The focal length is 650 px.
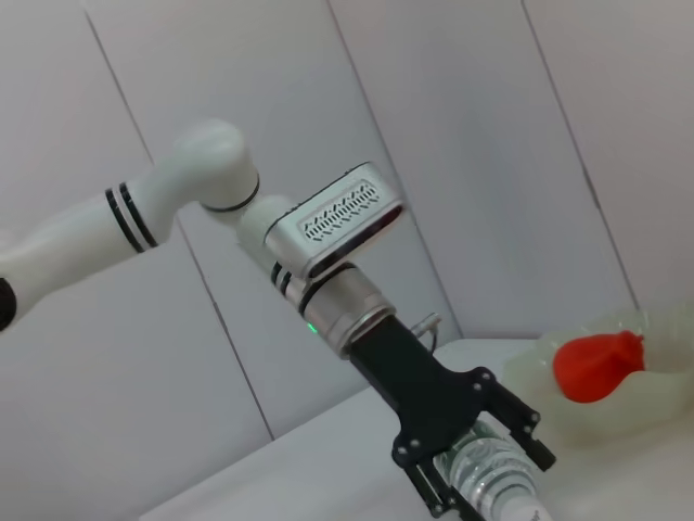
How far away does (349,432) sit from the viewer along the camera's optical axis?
2.819 ft

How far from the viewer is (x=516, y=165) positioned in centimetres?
82.2

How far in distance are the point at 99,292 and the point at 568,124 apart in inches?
24.79

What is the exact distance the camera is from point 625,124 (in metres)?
0.668

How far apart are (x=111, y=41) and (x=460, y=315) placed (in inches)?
26.34

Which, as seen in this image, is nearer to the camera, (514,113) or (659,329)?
(659,329)

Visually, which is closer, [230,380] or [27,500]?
[27,500]

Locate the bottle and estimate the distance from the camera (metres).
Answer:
[490,480], 0.456 metres

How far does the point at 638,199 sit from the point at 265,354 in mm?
558

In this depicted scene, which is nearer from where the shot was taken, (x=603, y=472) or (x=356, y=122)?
(x=603, y=472)

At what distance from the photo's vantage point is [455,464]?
47.6cm

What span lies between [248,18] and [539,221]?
53.0cm

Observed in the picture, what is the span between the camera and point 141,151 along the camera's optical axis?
3.055 ft

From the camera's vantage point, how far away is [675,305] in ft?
2.328

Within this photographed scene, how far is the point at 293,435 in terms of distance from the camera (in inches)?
37.02

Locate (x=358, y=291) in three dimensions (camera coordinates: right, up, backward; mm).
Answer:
(3, -23, -507)

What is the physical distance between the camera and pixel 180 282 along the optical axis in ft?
3.072

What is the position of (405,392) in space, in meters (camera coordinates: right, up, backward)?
(0.037, -0.096, -0.484)
